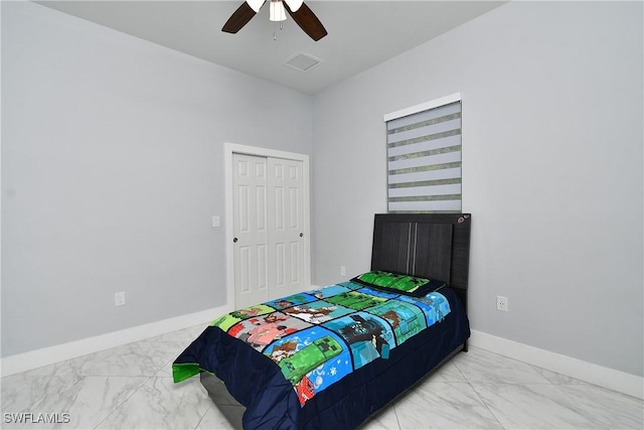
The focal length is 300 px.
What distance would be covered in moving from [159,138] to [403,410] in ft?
10.2

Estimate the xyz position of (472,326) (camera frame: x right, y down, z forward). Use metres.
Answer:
(1.33, 0.99, 2.62)

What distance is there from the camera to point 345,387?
4.85ft

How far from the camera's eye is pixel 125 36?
276 cm

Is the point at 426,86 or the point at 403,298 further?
the point at 426,86

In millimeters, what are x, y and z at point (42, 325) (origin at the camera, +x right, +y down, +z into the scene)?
(-2232, 885, 2367)

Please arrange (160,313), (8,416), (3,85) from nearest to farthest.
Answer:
1. (8,416)
2. (3,85)
3. (160,313)

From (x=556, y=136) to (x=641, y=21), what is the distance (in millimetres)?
760

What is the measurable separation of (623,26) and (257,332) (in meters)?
2.99

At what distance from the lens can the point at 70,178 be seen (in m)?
2.50

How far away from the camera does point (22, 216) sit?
2.29 m

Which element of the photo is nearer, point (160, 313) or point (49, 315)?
point (49, 315)

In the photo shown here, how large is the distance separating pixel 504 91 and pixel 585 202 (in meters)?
1.06

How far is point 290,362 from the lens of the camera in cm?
139

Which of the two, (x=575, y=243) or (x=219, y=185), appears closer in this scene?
(x=575, y=243)

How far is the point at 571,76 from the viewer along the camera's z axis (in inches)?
83.0

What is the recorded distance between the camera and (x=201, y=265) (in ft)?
10.6

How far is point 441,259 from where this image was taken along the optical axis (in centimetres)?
267

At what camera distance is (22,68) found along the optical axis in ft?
7.55

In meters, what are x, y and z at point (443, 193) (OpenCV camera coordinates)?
(1.17, -0.20, 2.85)

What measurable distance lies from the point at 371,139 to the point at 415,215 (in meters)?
1.09

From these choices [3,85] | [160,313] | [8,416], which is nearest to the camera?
[8,416]

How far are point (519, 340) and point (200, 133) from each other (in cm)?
356
